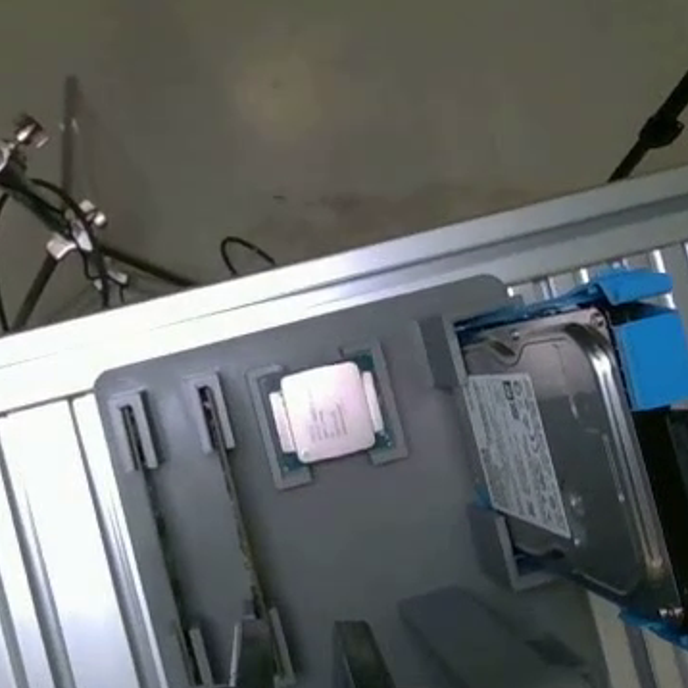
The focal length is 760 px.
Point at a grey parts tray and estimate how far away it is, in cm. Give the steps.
Pixel: (239, 527)
Edge pixels: (141, 572), (472, 489)
Apparent size = √((472 − 141)² + (572 − 489)²) = 341 px
Physical size ≈ 16.5 cm
Distance = focal length × physical size ÷ apparent size = 760 × 16.5 ÷ 341 = 36.8 cm
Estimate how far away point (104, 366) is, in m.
0.37
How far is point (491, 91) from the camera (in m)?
1.27
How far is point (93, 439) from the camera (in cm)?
37.4
